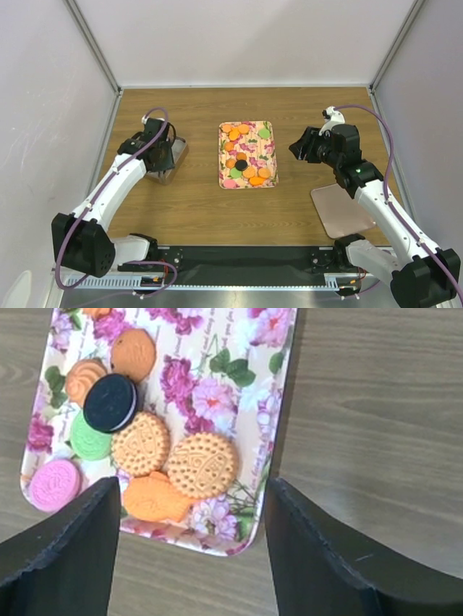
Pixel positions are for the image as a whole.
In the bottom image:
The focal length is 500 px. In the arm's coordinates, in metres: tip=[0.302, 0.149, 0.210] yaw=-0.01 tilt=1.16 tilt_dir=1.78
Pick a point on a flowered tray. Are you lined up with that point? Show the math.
Flowered tray: at (288, 315)
Where the gripper would land, going straight down: (329, 519)
Error right in the picture ≈ -0.015 m
Error up in the picture ≈ 0.137 m
Picture right, in the arm's axes = (cos(yaw), sin(yaw)) = (cos(-0.01), sin(-0.01)) = (1.000, -0.010)
Picture up, in the arm's axes = (-sin(yaw), cos(yaw)) = (0.010, 1.000)
Move = error right · picture right + error up · picture up = -0.015 · (1.000, -0.010) + 0.137 · (0.010, 1.000) = (-0.014, 0.137) m
New position = tip + move = (0.302, 0.149) + (-0.014, 0.137) = (0.288, 0.286) m
Length of the move = √((-0.014)² + 0.137²) = 0.138 m
Lined up (within 0.02 m)? 0.138 ≥ 0.02, so no
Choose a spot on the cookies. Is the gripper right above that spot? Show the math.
Cookies: at (141, 443)
Where the gripper would land, going straight down: (329, 519)
Error right in the picture ≈ -0.130 m
Error up in the picture ≈ 0.059 m
Picture right, in the arm's axes = (cos(yaw), sin(yaw)) = (cos(-0.01), sin(-0.01)) = (1.000, -0.010)
Picture up, in the arm's axes = (-sin(yaw), cos(yaw)) = (0.010, 1.000)
Move = error right · picture right + error up · picture up = -0.130 · (1.000, -0.010) + 0.059 · (0.010, 1.000) = (-0.129, 0.060) m
New position = tip + move = (0.302, 0.149) + (-0.129, 0.060) = (0.173, 0.209) m
Length of the move = √((-0.129)² + 0.060²) = 0.142 m
Lined up (within 0.02 m)? 0.142 ≥ 0.02, so no
